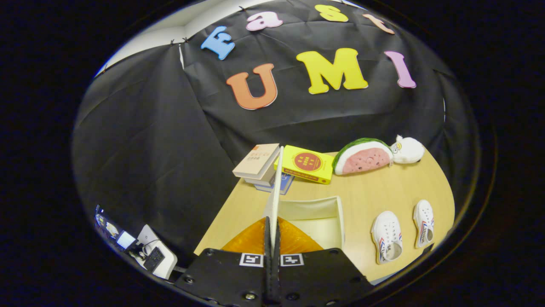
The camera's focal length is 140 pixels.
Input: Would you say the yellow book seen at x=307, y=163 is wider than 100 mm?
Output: yes
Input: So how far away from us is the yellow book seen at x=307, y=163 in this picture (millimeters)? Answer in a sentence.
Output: I'd say 617 mm.
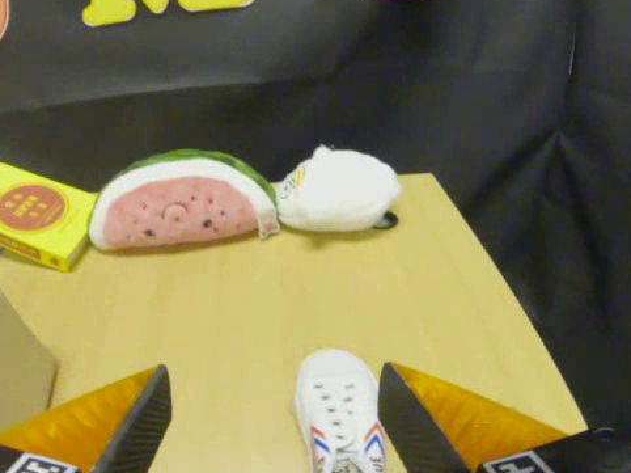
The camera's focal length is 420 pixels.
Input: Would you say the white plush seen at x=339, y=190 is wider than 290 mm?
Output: no
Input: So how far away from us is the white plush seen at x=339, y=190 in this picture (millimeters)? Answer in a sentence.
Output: I'd say 616 mm.
